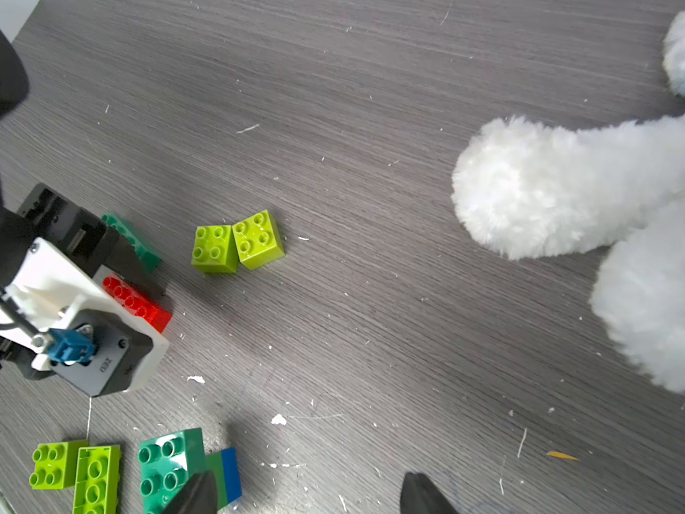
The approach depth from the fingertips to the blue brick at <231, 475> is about 9.2 cm.
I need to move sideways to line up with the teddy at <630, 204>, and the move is 14.4 cm to the right.
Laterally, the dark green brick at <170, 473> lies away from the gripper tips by 8.2 cm to the left.
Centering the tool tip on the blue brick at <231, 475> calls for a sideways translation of 5.9 cm to the left.
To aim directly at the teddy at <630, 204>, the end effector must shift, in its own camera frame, up.
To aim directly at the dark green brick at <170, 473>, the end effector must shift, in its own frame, down.
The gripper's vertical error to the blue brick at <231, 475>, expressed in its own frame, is 11.7 cm down.
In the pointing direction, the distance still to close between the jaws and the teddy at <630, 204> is 9.4 cm.
